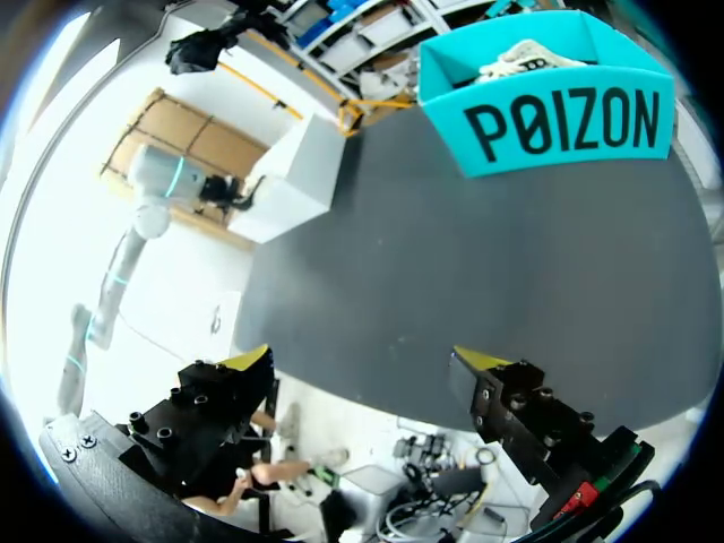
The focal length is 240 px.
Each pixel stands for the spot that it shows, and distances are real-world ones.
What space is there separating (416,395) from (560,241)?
0.270m

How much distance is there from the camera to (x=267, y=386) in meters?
0.099

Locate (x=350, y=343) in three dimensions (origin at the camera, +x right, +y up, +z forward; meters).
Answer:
(-0.019, -0.127, 0.386)

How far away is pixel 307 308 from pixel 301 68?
2037mm

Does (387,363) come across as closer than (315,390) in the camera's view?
Yes

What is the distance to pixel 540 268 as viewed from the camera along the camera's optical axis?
0.229 m

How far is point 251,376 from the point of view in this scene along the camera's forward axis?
84 mm

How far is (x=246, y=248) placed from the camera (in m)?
1.520

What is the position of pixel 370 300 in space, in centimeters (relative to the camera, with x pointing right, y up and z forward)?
(1.5, -5.4, 39.0)

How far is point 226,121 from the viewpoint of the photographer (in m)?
1.444

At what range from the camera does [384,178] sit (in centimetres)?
48.0

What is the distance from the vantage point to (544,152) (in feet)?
0.748

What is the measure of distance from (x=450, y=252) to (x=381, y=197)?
0.204 meters

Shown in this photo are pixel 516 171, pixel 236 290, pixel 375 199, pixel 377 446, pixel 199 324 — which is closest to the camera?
pixel 516 171

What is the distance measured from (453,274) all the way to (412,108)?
0.472 meters

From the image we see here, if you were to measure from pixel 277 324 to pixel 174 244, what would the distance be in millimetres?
1216

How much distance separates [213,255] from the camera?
139.7 centimetres

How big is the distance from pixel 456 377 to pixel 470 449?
92.0cm

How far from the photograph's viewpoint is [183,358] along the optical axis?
3.829ft

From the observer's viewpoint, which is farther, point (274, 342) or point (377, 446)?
point (377, 446)

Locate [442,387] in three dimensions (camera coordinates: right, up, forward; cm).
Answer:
(10.2, -15.0, 26.1)

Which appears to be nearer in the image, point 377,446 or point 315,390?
point 377,446

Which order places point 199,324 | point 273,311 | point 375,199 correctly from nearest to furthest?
point 375,199, point 273,311, point 199,324
